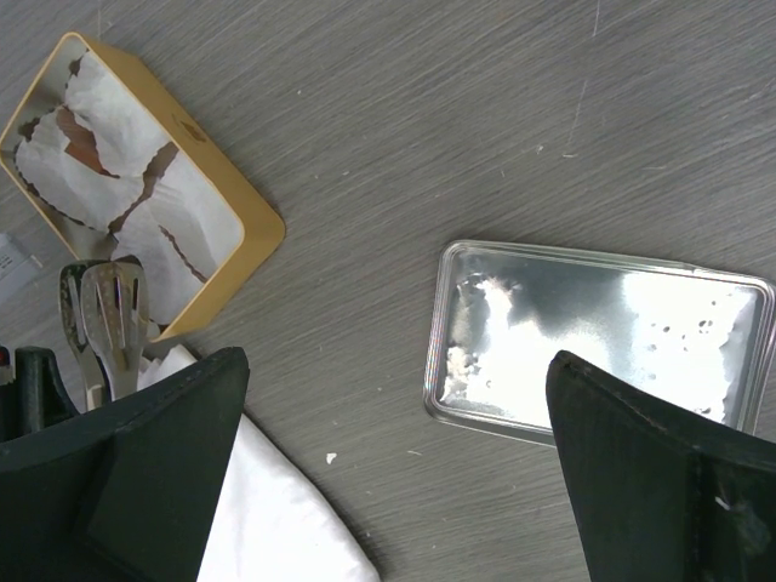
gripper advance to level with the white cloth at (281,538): 0.028 meters
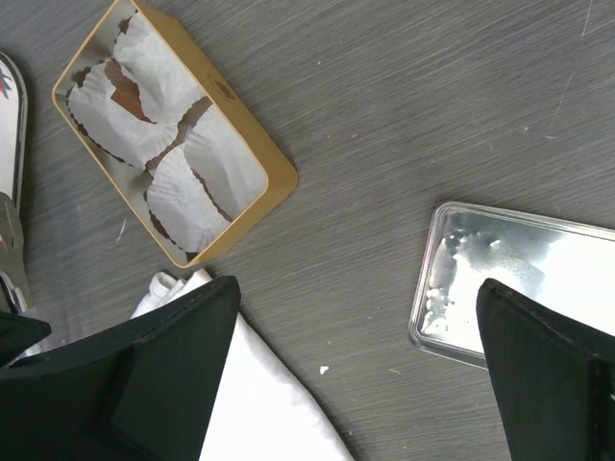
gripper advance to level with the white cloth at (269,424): 0.025 meters
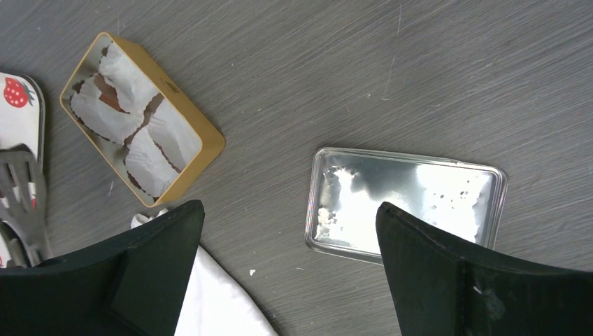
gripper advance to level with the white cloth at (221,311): 0.028 meters
